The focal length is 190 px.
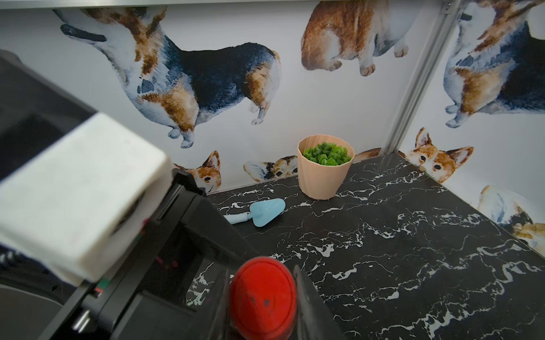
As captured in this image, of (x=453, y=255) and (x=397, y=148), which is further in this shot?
(x=397, y=148)

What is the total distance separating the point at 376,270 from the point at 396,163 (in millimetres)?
374

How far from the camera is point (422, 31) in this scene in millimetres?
484

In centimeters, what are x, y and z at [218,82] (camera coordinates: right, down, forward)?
(-10.3, -18.8, 42.9)

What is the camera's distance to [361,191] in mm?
520

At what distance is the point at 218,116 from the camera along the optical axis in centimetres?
47.1

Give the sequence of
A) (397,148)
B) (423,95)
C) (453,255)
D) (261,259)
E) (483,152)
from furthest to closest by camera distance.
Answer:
(397,148) → (423,95) → (483,152) → (453,255) → (261,259)

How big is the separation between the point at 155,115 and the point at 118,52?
121 mm

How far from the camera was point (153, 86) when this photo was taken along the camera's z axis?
0.402 metres

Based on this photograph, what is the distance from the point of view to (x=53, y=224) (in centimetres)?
3.8

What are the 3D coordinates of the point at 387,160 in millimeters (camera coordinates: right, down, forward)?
(399, -36, 617)

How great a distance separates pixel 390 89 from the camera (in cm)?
55.5

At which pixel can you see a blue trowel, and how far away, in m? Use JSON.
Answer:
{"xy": [259, 212], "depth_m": 0.468}

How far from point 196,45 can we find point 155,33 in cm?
7.2

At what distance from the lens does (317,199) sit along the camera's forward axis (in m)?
0.499

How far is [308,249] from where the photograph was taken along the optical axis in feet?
1.332

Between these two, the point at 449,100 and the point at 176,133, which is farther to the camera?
the point at 449,100

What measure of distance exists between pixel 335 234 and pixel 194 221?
0.387 metres
